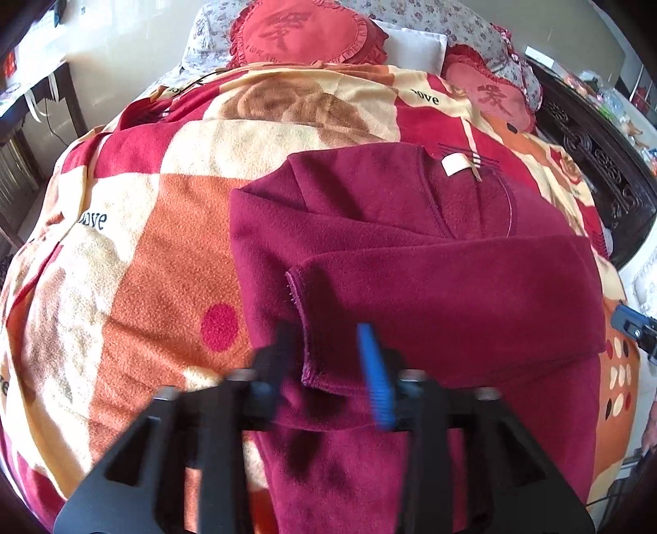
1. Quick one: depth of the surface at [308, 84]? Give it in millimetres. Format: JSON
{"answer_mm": 267}
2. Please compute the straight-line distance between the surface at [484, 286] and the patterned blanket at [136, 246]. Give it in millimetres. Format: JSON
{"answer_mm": 278}
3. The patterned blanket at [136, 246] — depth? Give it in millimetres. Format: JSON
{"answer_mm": 168}
